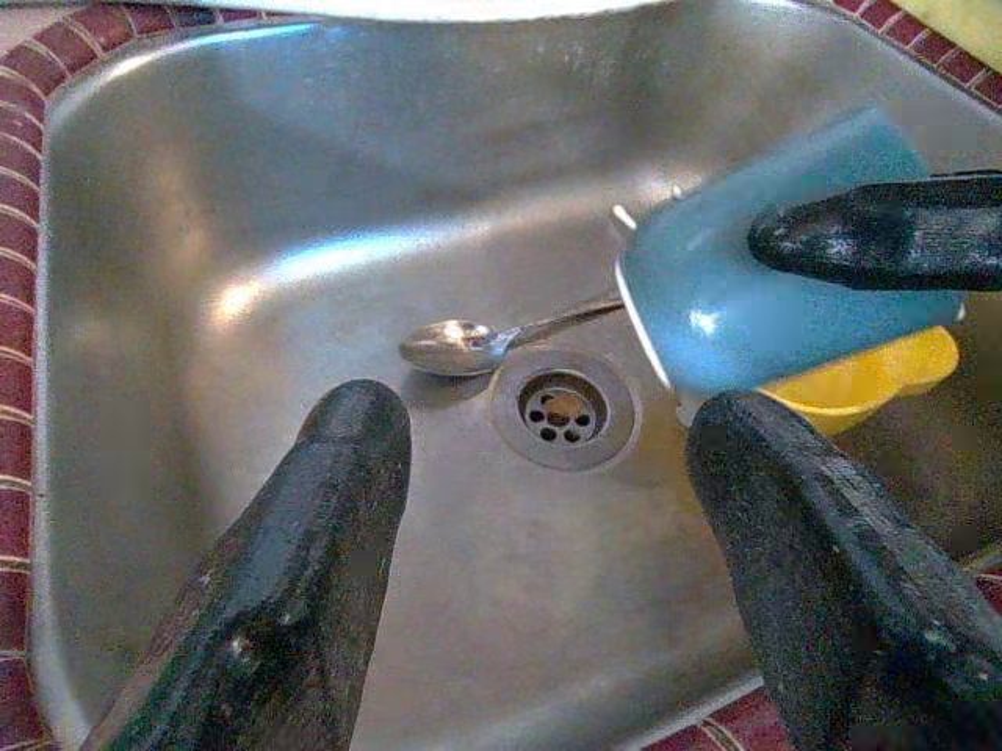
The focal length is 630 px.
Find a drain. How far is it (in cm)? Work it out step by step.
Location: (561, 406)
Endpoints: (492, 409), (634, 409)
Size in pixels = 634 - 492 = 142 px
Actual size ≈ 8.1 cm
Distance = focal length * actual size / size in pixels = 630 * 8.1 / 142 = 35.9 cm
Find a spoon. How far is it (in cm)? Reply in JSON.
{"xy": [457, 348], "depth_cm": 35.9}
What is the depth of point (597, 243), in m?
0.43
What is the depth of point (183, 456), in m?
0.26
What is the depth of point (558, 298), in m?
0.40
